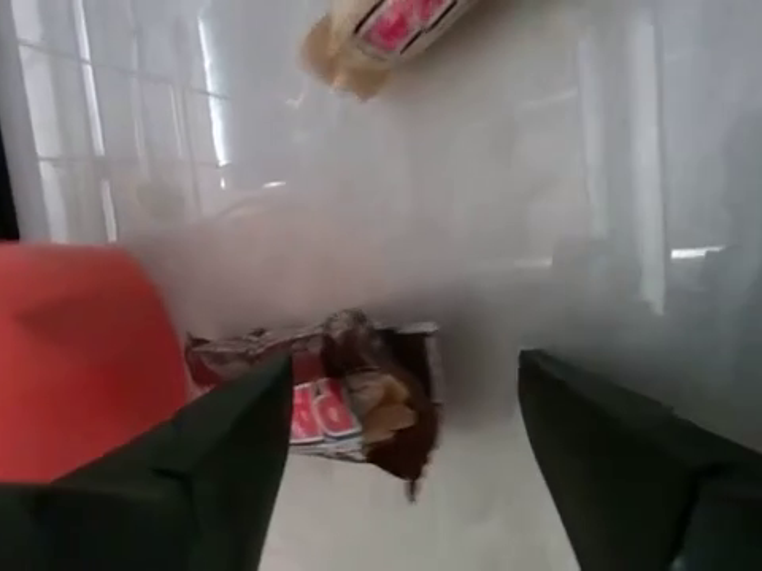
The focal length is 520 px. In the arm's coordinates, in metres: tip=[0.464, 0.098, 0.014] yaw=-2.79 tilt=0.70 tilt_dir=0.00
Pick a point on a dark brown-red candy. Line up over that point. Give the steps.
Dark brown-red candy: pixel (362, 395)
Spot straight below the gripper: (486, 349)
Offset right in the image: about -0.015 m
Offset up in the image: about -0.007 m
Image right, in the arm's axes = (cos(yaw), sin(yaw)) = (cos(-2.79), sin(-2.79)) = (-0.939, -0.344)
Image up, in the arm's axes = (-sin(yaw), cos(yaw)) = (0.344, -0.939)
Move = offset right * image right + offset up * image up = -0.015 * (-0.939, -0.344) + (-0.007) * (0.344, -0.939) = (0.012, 0.012) m
Target = tip + move = (0.464, 0.098) + (0.012, 0.012) = (0.476, 0.110) m
Length of the move = sqrt(0.012^2 + 0.012^2) = 0.017 m
Lined up already (within 0.02 m)? 0.017 < 0.02, so yes
